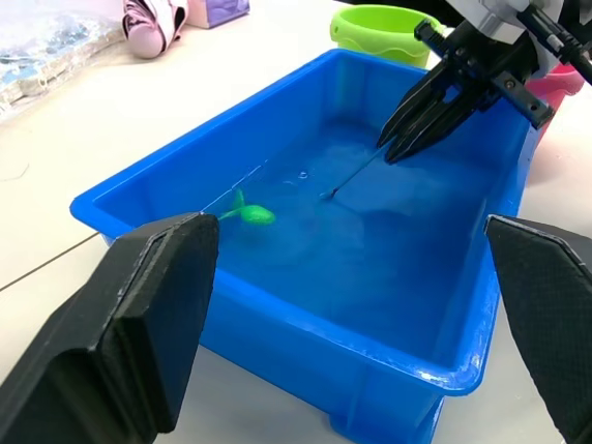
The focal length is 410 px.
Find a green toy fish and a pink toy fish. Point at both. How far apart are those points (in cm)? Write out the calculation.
Green toy fish: at (254, 214), depth ≈ 28.0 cm
Pink toy fish: at (152, 23), depth ≈ 52.5 cm
Difference in the image plane ≈ 32.0 cm
Depth difference = 52.5 - 28.0 = 24.5 cm
Total distance = √(difference in the image plane² + depth difference²) = √(32.0² + 24.5²) = 40.3 cm
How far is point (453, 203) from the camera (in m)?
0.32
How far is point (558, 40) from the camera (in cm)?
21.6
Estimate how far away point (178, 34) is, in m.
0.58
